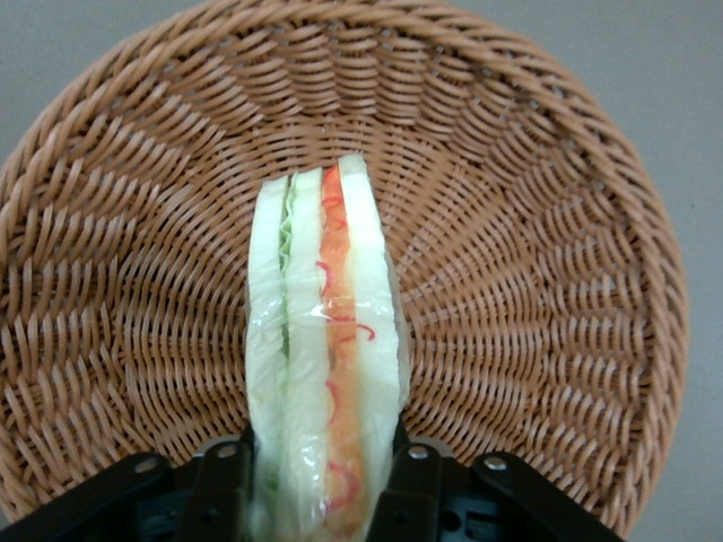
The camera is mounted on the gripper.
**Question:** Order the point at (563, 221) and the point at (304, 212) by distance to the camera: which is closest?
**Answer:** the point at (304, 212)

**Question:** How far back from the lens is the point at (102, 299)?
**Answer:** about 210 mm

**Question:** How far would I have to move to get from the point at (475, 311) to the point at (219, 403) in a straight line?
**Answer:** about 136 mm

**Question:** How far back from the lens is the point at (475, 311)?
**Answer:** about 218 mm

**Question:** Straight-line distance, the point at (563, 221) to the point at (304, 212)?
**Answer:** about 120 mm

**Question:** Estimate the distance from the camera to the point at (219, 403).
**Answer:** about 219 mm

**Question:** hey which is further back, the point at (19, 285) or the point at (516, 288)
**Answer:** the point at (516, 288)

